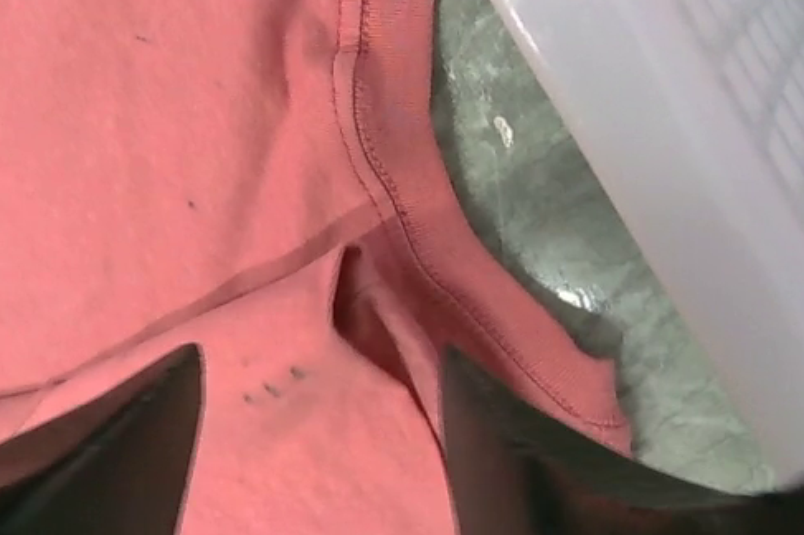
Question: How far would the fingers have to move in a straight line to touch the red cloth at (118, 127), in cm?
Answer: The fingertips are 12.8 centimeters from the red cloth at (118, 127).

